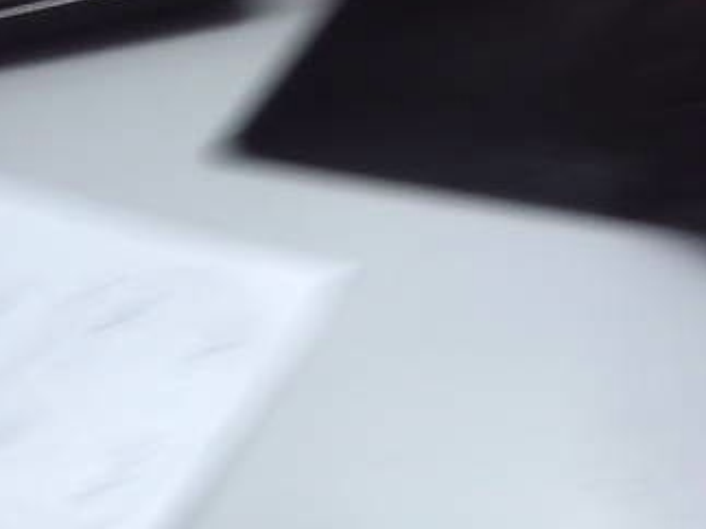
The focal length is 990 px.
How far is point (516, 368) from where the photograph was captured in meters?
0.259

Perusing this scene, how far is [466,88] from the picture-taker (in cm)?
35.3

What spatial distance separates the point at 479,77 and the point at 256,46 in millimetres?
93

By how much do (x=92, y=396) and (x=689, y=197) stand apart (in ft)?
0.577

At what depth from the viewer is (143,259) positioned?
306 mm

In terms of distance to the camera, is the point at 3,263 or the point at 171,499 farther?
the point at 3,263

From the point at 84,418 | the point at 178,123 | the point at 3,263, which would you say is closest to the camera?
the point at 84,418

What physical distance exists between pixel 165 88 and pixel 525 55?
0.135m

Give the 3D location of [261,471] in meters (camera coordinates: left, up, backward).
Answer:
(0.023, -0.051, -0.242)

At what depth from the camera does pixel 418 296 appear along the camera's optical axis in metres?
0.281

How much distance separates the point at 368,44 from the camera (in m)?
0.384

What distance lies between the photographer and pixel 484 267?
0.288 metres

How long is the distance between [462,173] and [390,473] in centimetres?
11.6

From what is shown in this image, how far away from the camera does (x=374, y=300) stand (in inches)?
11.12

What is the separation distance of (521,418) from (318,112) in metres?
0.151

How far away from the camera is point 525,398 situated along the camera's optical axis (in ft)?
0.823

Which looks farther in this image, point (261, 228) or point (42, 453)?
point (261, 228)

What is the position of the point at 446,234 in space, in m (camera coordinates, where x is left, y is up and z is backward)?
(-0.028, 0.009, -0.300)

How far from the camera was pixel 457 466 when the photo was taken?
0.238 metres

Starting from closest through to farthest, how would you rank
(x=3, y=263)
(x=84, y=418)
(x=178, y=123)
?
(x=84, y=418), (x=3, y=263), (x=178, y=123)

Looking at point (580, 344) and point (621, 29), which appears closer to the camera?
point (580, 344)

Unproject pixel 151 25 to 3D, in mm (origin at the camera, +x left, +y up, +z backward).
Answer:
(84, 100, -412)

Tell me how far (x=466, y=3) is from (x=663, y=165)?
12.9 cm
